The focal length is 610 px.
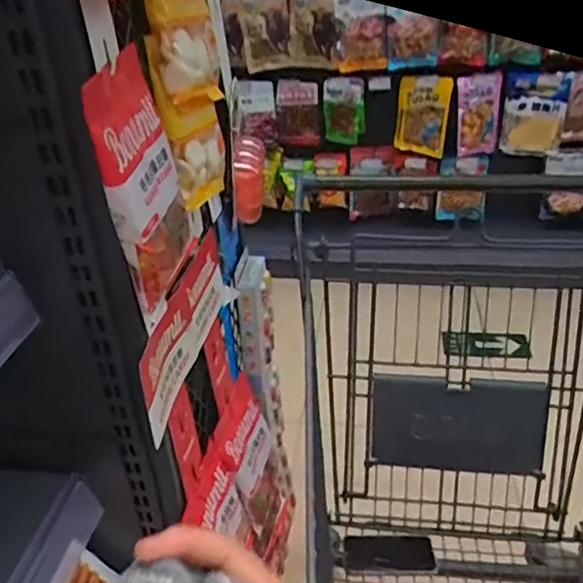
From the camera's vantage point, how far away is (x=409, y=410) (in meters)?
0.979

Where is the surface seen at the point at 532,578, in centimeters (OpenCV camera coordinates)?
(39.2, 46.8, 99.3)

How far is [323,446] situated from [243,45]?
1.552 m

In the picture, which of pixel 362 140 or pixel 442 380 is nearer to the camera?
pixel 442 380

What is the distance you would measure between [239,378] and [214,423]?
94 mm

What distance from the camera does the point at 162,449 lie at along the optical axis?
0.598 meters

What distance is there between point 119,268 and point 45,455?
23.4cm

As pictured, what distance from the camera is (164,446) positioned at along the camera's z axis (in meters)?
0.601

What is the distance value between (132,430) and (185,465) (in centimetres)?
9.8

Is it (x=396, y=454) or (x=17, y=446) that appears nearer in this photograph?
(x=17, y=446)

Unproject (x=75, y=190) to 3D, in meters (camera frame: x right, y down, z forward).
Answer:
(-0.160, -0.075, 0.452)

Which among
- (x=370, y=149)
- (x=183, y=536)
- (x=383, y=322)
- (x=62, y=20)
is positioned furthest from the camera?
(x=370, y=149)

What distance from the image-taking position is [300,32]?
6.722 ft

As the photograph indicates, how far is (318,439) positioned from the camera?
1003 millimetres

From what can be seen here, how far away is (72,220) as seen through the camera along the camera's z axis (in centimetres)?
46.5

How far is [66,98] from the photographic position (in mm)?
422

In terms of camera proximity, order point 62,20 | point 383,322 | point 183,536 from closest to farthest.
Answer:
point 183,536 < point 62,20 < point 383,322

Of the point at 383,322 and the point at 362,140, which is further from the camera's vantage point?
the point at 362,140

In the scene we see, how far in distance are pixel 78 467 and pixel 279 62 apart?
1.824m

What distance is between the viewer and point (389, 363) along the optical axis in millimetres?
964

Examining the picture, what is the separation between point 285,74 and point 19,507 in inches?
71.80

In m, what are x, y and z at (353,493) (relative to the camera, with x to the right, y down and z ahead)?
(0.104, 0.336, 1.016)

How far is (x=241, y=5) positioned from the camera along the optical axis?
77.94 inches
